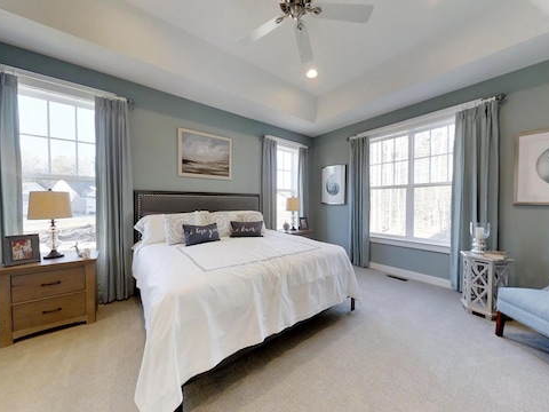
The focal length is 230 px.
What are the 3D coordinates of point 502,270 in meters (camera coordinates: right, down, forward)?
(2.53, 0.72, 2.46)

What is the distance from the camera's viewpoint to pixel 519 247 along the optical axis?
2.67 metres

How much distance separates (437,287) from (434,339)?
5.03 feet

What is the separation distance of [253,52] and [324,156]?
264cm

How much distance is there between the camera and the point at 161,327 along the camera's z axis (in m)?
1.29

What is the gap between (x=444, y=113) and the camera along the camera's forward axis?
3.21m

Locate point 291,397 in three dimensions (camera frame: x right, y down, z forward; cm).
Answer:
(11, 125, 149)

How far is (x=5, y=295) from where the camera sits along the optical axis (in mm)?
2043

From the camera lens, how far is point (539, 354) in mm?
1833

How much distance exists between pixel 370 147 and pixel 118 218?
4194mm

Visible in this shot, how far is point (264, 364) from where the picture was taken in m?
1.81

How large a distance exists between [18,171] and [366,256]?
4.93 metres

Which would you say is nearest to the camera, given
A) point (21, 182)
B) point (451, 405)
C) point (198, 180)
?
point (451, 405)

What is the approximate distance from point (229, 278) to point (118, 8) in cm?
292

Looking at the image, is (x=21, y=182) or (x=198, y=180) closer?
(x=21, y=182)

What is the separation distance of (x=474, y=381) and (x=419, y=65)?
11.0ft

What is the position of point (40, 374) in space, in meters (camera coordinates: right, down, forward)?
(-1.68, 1.22, 1.71)

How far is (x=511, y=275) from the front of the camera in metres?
2.73

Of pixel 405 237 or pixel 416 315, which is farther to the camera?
pixel 405 237

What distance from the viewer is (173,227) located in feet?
9.41

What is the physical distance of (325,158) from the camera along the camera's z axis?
16.7 ft

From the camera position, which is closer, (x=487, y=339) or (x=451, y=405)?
(x=451, y=405)

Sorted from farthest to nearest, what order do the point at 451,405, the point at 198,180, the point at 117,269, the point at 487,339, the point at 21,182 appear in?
the point at 198,180, the point at 117,269, the point at 21,182, the point at 487,339, the point at 451,405
